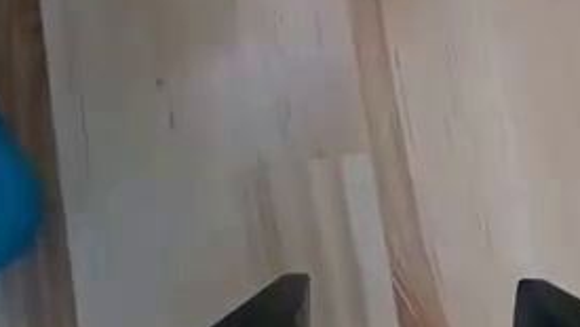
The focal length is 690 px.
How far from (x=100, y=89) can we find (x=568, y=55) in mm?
141

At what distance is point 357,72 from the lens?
0.205m

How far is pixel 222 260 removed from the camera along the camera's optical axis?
0.643ft

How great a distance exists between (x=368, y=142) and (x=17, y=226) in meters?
0.097

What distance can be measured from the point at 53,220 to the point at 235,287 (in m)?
0.054

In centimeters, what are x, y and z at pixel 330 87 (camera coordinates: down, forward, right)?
(-2.2, 20.4, 1.2)

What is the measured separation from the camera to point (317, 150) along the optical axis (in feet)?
0.660

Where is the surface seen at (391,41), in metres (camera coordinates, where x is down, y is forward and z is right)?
(-0.037, 0.207, 0.031)

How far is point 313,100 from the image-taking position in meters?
0.204

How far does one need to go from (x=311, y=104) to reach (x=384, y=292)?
5.9cm

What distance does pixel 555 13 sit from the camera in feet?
0.686

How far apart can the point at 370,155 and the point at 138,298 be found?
77 mm

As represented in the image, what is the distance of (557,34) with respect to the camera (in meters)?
0.208

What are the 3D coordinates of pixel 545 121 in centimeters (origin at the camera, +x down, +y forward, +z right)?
(-1.3, 20.4, 7.9)

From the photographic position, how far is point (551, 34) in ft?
0.682

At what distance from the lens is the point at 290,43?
20.6cm

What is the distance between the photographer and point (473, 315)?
0.194 m
